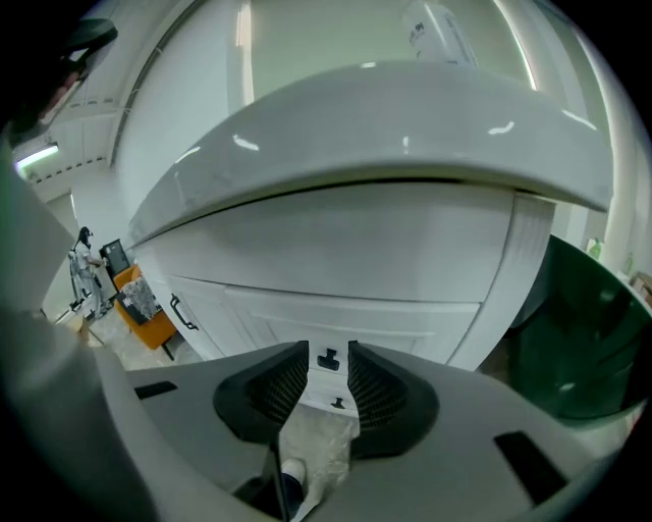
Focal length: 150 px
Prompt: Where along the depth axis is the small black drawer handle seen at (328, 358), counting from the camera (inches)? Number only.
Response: 7.3

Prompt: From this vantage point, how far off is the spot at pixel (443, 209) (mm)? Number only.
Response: 76

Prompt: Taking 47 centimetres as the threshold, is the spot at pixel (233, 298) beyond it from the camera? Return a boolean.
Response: false

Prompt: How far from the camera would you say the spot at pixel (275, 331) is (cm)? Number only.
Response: 19.7

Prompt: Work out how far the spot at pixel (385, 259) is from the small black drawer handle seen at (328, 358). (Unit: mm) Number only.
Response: 158

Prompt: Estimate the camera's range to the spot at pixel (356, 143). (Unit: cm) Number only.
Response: 7.0

